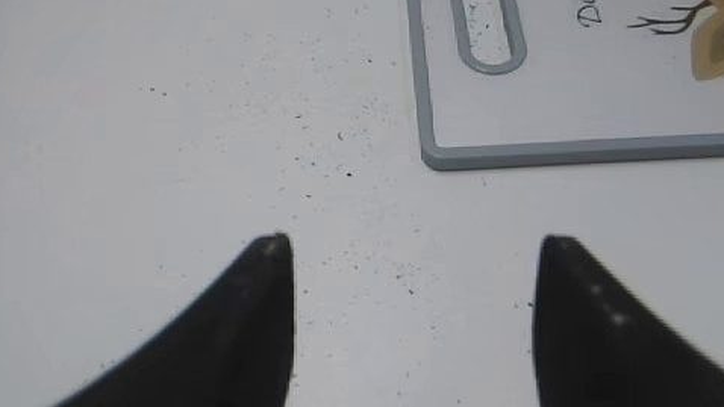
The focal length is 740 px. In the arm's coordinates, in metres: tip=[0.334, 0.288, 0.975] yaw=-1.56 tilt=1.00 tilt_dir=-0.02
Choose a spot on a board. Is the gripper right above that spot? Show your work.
Board: at (435, 56)
Spot straight below the gripper: below the image
Offset right in the image ≈ 0.026 m
Offset up in the image ≈ 0.228 m
Image right, in the arm's axes = (cos(yaw), sin(yaw)) = (cos(-1.56), sin(-1.56)) = (0.011, -1.000)
Image up, in the arm's axes = (-sin(yaw), cos(yaw)) = (1.000, 0.011)
Move = offset right × image right + offset up × image up = 0.026 × (0.011, -1.000) + 0.228 × (1.000, 0.011) = (0.228, -0.023) m
Target = tip + move = (0.334, 0.288) + (0.228, -0.023) = (0.562, 0.265) m
Distance to move = √(0.228² + (-0.023)²) = 0.229 m
Lined up (within 0.02 m)? 0.229 ≥ 0.02, so no
